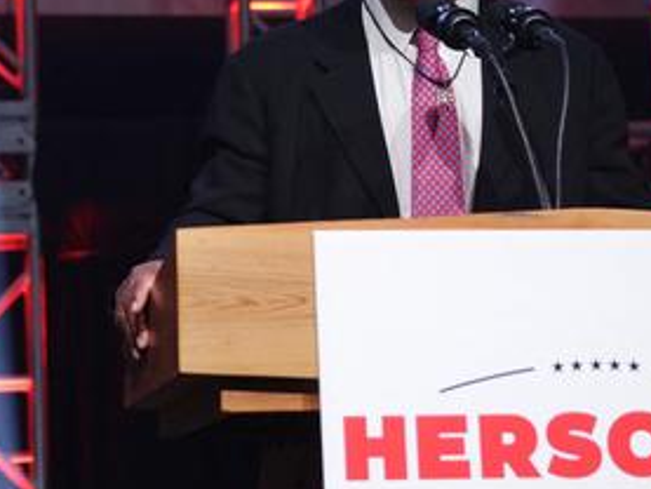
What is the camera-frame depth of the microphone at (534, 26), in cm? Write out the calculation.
Edges: (500, 26), (557, 26)
Real size parallel to the image plane ≈ 5.7 cm
Apparent size = 557 − 500 = 57 px
Focal length ≈ 1850 px
Distance = focal length × real size ÷ apparent size = 1850 × 5.7 ÷ 57 = 185.0 cm
